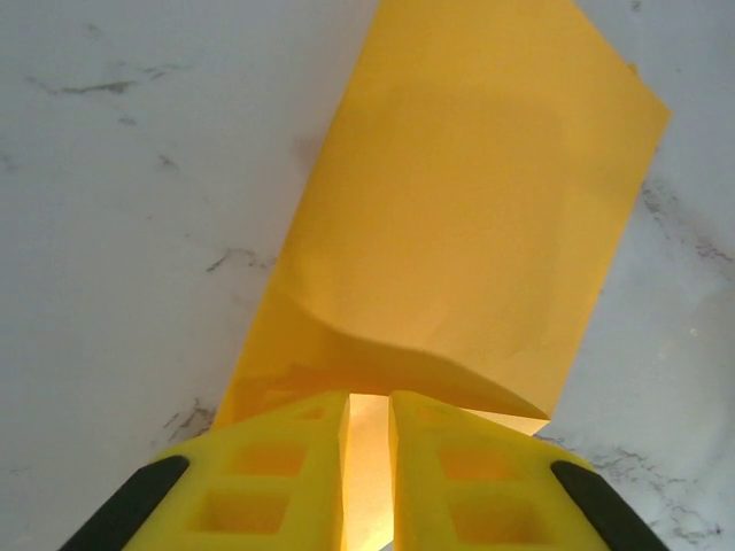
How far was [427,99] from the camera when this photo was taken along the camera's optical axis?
0.354ft

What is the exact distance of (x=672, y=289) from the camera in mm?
149

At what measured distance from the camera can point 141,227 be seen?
0.294 feet

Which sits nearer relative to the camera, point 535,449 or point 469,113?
point 535,449

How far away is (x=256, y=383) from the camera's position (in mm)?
101

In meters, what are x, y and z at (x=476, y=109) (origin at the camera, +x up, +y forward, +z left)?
(0.041, 0.113, -0.028)

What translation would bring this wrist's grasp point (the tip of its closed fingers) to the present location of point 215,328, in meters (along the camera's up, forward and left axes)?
(0.018, 0.002, 0.033)

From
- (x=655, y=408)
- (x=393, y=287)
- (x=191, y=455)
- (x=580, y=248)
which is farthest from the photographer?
(x=655, y=408)

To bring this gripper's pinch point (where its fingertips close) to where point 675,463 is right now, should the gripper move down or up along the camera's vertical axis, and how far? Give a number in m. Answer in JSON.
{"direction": "down", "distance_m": 0.038}

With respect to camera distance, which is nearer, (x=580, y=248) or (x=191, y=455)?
(x=191, y=455)

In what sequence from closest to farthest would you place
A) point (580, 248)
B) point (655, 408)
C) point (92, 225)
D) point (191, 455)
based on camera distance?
point (191, 455) < point (92, 225) < point (580, 248) < point (655, 408)

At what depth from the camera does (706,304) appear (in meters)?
0.156

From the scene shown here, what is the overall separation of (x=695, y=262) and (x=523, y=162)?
82 millimetres

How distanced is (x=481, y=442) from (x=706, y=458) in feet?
0.495

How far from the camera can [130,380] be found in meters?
0.092

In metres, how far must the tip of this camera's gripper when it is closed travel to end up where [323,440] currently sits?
0.027

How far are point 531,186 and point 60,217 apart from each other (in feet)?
0.361

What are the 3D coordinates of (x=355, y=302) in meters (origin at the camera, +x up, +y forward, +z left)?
(-0.007, 0.107, 0.003)

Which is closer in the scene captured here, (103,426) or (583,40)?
(103,426)

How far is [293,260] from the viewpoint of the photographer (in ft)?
0.331

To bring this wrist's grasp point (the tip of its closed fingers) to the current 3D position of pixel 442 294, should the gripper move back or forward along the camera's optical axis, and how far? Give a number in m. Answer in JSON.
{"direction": "forward", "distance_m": 0.020}

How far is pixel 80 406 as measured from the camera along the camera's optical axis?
89 millimetres

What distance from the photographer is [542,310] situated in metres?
0.128

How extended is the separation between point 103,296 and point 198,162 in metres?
0.033

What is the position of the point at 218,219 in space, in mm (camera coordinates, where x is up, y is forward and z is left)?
(11, 95, 31)

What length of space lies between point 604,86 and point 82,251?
0.458ft

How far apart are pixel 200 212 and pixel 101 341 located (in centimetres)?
3.2
